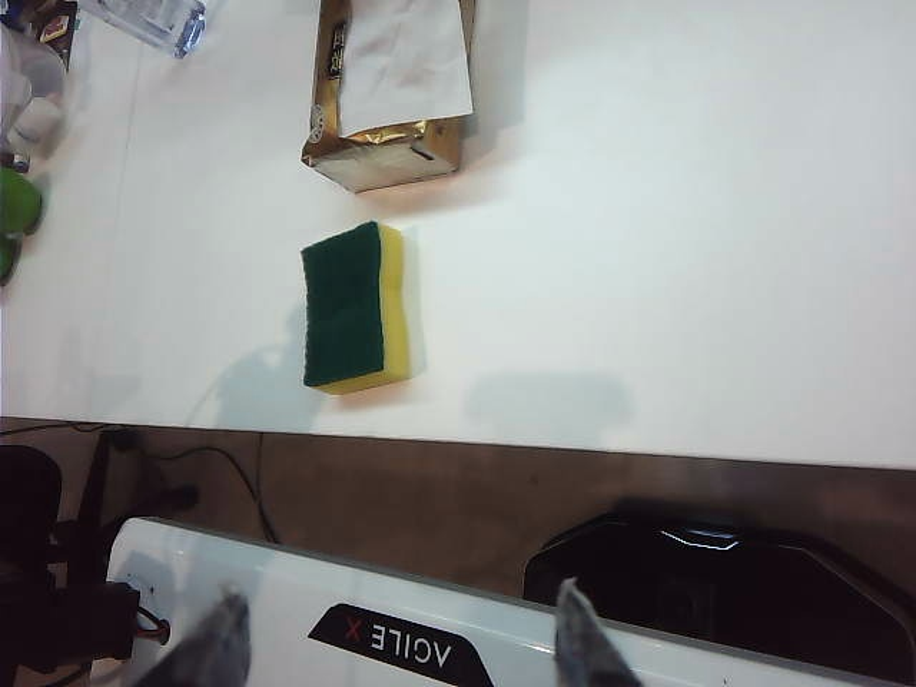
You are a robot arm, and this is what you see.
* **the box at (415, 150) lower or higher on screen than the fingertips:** higher
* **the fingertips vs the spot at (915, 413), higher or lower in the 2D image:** lower
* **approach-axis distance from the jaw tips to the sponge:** 328 millimetres
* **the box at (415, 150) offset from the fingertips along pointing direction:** 346 millimetres
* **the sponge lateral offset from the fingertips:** 72 millimetres left
